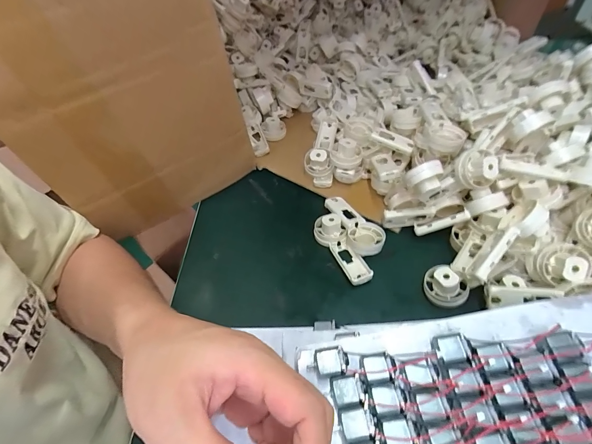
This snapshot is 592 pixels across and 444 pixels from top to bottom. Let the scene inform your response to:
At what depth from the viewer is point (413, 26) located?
2.052 ft

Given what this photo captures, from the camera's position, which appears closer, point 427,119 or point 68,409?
point 68,409

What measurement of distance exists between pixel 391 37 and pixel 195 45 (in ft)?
1.57

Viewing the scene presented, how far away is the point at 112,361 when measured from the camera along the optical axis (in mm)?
307

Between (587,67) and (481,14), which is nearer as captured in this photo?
(587,67)

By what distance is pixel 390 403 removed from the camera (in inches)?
7.94

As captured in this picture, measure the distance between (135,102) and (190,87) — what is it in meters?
0.05

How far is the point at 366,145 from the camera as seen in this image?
40.8 centimetres

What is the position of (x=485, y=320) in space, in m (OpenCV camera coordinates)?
(0.145, 0.075, 0.234)

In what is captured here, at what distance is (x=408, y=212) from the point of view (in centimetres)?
34.4

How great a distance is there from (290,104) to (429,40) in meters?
0.32

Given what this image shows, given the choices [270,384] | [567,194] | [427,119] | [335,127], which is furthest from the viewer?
[335,127]

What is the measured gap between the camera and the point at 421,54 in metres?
0.58

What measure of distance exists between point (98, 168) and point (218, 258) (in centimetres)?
15.4

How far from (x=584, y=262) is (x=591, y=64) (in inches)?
11.01

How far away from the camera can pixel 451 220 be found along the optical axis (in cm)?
32.3

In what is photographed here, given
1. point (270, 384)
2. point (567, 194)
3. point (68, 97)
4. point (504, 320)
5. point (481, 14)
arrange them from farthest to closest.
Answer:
point (481, 14) > point (567, 194) > point (68, 97) > point (504, 320) > point (270, 384)

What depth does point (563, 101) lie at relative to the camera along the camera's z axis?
319mm

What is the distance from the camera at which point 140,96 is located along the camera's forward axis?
0.29 metres

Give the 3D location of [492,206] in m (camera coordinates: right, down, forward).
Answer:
(0.196, -0.015, 0.303)

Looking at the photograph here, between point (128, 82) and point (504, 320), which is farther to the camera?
point (128, 82)

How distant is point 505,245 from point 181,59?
0.33 metres

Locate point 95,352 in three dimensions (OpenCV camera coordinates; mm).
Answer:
(-201, 130, 305)
